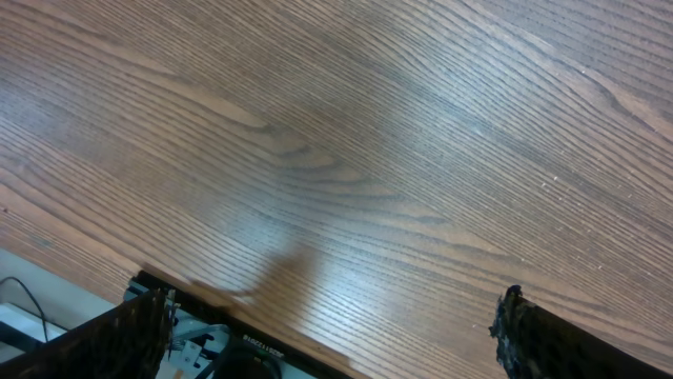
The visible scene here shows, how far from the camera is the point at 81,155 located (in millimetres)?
333

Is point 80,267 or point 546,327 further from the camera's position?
point 80,267

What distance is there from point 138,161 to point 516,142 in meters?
0.349

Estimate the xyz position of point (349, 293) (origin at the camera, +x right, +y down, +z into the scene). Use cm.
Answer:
(1.2, 10.4, 34.7)

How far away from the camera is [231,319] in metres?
0.370

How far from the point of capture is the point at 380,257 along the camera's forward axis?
0.332 m

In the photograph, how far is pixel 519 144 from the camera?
0.290 m

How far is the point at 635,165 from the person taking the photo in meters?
0.285

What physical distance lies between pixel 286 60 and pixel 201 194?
15.1cm

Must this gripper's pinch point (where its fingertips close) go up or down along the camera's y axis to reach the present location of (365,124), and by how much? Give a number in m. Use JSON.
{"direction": "up", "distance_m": 0.091}

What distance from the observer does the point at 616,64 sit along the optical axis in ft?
0.874

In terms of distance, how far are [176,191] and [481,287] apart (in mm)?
312

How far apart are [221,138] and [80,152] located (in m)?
0.147

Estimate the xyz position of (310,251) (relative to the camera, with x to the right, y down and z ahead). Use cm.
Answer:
(-2.7, 6.0, 33.8)

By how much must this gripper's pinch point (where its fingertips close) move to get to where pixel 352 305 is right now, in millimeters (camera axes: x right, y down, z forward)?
(16, 85, 255)

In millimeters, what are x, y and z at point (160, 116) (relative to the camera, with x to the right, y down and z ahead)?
(-164, -69, 314)

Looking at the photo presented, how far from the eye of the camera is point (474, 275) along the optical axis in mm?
328

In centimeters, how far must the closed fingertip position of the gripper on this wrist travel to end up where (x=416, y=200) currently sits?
23.1

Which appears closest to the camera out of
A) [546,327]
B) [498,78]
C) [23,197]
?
[546,327]

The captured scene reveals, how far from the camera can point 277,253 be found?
342 millimetres

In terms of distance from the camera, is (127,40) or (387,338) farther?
(387,338)

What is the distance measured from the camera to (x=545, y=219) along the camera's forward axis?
0.306 meters

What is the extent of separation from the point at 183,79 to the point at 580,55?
13.07 inches

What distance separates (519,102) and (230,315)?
349 mm

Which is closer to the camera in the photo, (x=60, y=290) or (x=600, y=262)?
(x=600, y=262)

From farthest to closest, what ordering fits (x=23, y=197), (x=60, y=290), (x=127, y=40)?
1. (x=60, y=290)
2. (x=23, y=197)
3. (x=127, y=40)

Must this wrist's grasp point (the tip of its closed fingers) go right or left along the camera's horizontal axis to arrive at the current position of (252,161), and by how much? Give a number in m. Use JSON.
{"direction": "left", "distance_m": 0.078}
